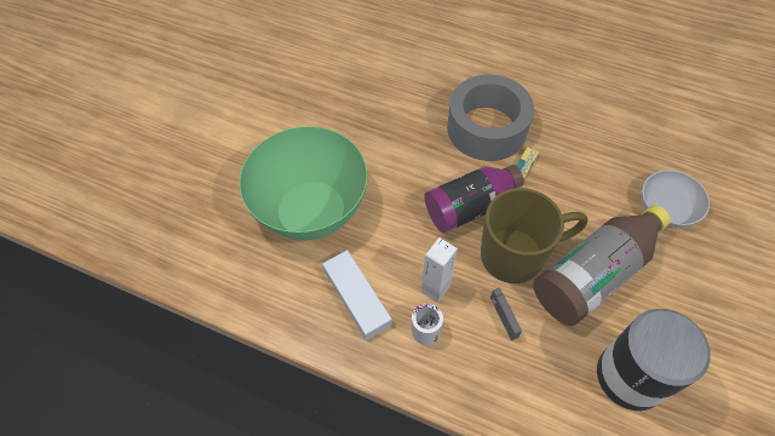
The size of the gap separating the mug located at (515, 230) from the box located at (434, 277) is 0.044 metres.
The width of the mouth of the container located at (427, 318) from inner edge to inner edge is 0.025 metres.
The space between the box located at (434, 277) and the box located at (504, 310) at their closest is 0.048 metres.
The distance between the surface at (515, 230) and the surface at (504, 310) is 0.119 metres.
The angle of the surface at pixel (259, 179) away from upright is 24°.
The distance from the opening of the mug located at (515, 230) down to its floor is 0.082 metres.
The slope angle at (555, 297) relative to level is 90°.
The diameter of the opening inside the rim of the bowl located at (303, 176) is 0.147 metres.
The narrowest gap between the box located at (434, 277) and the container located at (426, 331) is 0.021 metres.
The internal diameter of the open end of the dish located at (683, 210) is 0.077 metres.
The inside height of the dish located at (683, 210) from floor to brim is 0.019 metres.
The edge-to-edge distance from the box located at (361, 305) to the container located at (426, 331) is 0.022 metres.
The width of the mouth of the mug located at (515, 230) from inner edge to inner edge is 0.078 metres.
